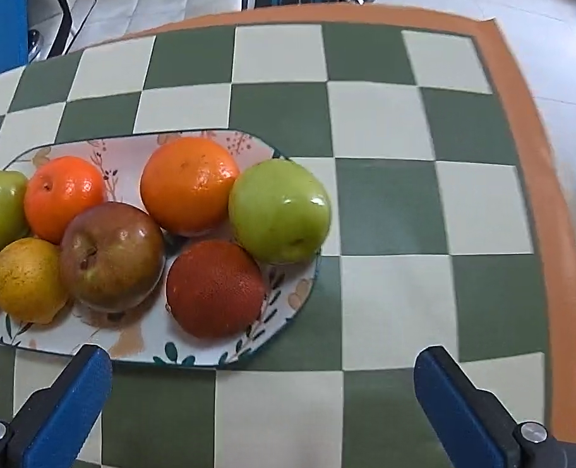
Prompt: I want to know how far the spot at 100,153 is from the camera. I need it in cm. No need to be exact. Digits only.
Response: 26

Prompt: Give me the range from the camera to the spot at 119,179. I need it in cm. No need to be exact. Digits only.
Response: 27

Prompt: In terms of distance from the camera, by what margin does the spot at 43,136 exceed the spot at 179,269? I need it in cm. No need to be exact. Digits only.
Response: 10

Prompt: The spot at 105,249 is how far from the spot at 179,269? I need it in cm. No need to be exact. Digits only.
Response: 4

